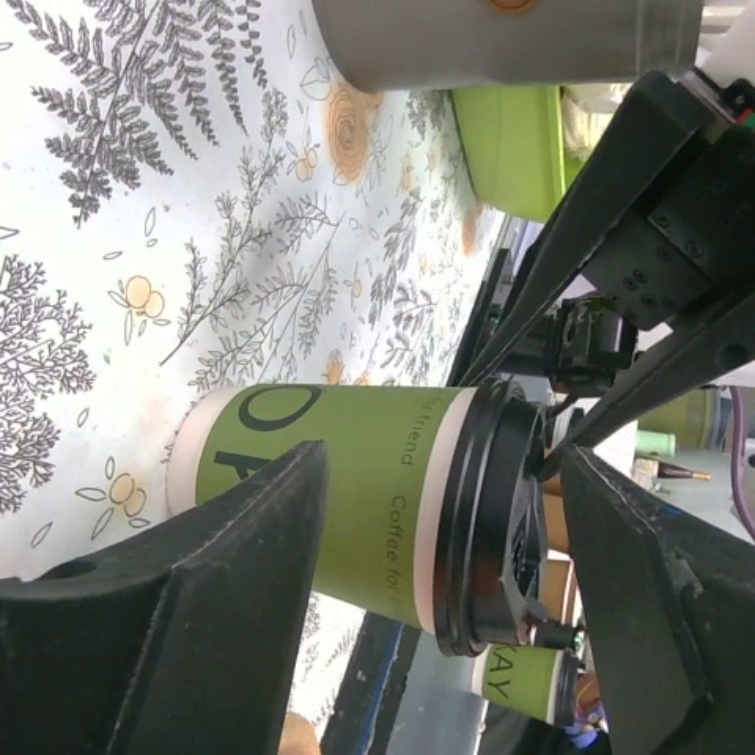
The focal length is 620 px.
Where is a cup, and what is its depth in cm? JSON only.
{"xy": [433, 546], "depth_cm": 17.1}
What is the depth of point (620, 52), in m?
0.24
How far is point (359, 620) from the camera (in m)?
0.38
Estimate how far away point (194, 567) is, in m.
0.07
